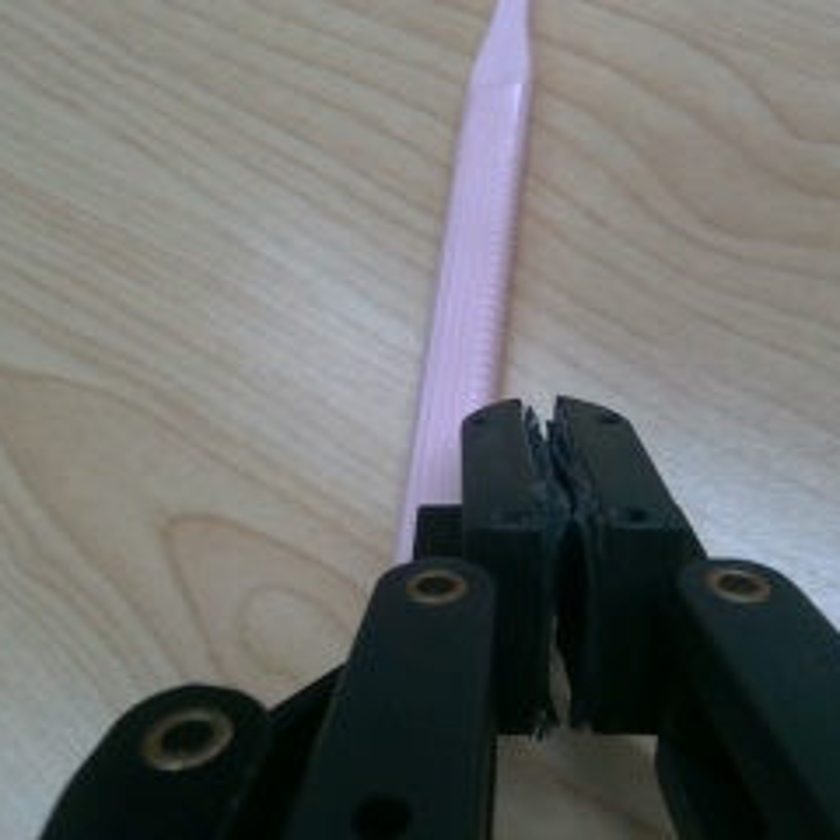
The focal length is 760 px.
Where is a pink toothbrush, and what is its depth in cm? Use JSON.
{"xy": [463, 351], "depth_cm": 12.7}
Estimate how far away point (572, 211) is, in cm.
13.7
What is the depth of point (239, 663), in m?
0.11
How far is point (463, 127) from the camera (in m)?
0.15
